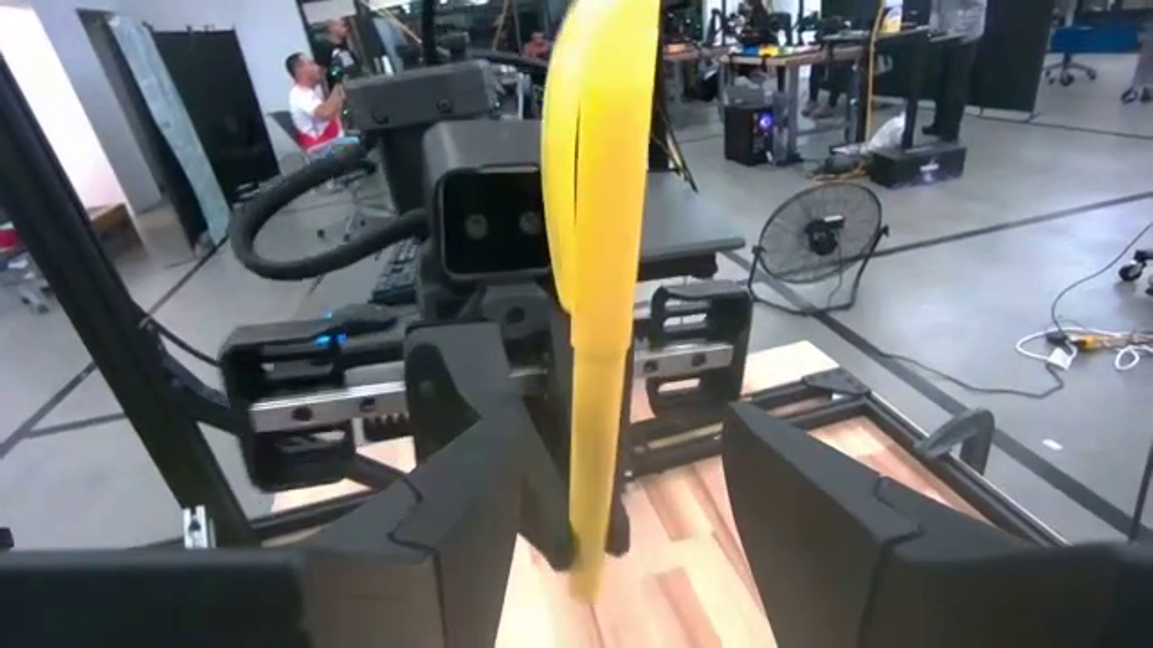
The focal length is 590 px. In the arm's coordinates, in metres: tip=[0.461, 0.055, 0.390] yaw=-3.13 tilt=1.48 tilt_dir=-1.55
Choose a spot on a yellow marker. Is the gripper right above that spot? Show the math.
Yellow marker: pixel (602, 69)
Where the gripper would land: (627, 427)
Offset right in the image ≈ 0.003 m
Offset up in the image ≈ 0.004 m
Image right, in the arm's axes = (cos(yaw), sin(yaw)) = (cos(-3.13), sin(-3.13)) = (-1.000, -0.012)
Image up, in the arm's axes = (-sin(yaw), cos(yaw)) = (0.012, -1.000)
Move = offset right × image right + offset up × image up = 0.003 × (-1.000, -0.012) + 0.004 × (0.012, -1.000) = (-0.003, -0.004) m
Goal = tip + move = (0.461, 0.055) + (-0.003, -0.004) = (0.458, 0.051) m
Distance to move = √((-0.003)² + (-0.004)²) = 0.005 m
Lined up (within 0.02 m)? 0.005 < 0.02, so yes
